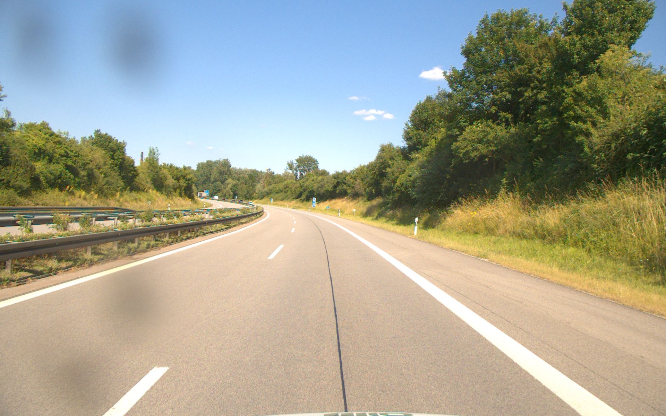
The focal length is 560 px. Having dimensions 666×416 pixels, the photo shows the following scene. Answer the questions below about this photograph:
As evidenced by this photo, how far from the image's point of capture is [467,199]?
4051 centimetres

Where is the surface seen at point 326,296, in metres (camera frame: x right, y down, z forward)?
(-0.20, 1.52, 9.65)

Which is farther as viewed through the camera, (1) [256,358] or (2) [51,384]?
(1) [256,358]

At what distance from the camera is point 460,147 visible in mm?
35821

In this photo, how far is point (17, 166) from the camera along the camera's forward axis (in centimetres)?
4390

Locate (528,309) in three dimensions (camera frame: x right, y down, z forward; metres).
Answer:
(2.88, 1.51, 8.51)

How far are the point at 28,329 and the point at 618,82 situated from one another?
79.8 feet

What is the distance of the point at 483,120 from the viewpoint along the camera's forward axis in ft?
125

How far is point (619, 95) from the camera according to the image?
24145 mm

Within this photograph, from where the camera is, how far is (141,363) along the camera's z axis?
18.4ft

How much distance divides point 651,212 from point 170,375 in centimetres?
1596

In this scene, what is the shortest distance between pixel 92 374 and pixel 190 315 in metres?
2.88

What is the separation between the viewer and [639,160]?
68.1 feet

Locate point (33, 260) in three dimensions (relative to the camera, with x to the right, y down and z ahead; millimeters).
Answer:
(-6962, 1205, 12777)

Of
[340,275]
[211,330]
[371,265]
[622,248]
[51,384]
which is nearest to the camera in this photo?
[51,384]

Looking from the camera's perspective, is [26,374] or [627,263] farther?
[627,263]

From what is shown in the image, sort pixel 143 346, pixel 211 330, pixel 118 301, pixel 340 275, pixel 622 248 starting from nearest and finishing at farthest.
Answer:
pixel 143 346 → pixel 211 330 → pixel 118 301 → pixel 340 275 → pixel 622 248

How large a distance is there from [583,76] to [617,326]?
23.7m

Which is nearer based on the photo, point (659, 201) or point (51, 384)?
point (51, 384)

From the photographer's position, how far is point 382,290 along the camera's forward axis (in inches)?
408

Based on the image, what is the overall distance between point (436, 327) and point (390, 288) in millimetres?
3401

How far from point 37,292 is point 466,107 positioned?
34.9m

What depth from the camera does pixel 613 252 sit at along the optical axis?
1716cm
